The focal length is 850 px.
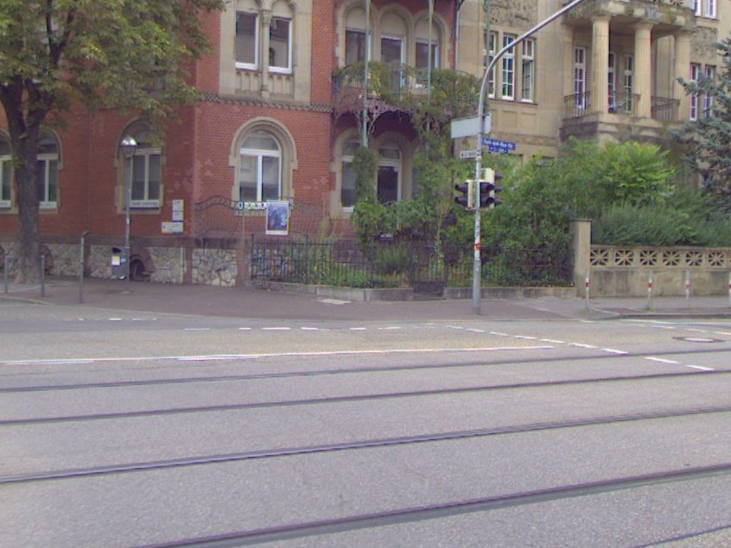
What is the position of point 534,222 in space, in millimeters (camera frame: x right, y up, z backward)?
(4513, 1372, -23140)

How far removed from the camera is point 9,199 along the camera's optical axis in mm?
27305

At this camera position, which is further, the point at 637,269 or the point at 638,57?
the point at 638,57

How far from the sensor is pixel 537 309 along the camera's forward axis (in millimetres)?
18877

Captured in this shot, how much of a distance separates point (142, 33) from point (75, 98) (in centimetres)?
850

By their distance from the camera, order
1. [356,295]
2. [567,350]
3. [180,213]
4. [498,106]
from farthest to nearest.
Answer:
[498,106], [180,213], [356,295], [567,350]

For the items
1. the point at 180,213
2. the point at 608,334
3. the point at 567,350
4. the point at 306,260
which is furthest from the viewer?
the point at 180,213

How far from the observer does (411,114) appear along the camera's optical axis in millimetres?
25038

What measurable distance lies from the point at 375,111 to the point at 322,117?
2.01 metres

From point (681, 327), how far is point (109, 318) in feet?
31.6

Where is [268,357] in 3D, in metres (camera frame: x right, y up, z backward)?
(-1.11, -0.91, -9.64)

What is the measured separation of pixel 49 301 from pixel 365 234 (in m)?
9.88

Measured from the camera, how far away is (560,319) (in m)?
15.9

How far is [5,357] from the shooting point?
9.14m

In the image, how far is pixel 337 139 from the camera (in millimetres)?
26179

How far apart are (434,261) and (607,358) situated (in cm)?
1191

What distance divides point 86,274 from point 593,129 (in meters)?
17.2

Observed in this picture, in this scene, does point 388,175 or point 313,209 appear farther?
point 388,175

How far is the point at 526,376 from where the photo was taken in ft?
29.4

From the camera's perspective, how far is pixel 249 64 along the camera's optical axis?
24.6m

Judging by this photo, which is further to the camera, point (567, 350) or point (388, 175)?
point (388, 175)

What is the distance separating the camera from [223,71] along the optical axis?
24051mm

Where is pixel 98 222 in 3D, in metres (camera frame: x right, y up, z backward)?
(-8.26, 1.52, -25.54)
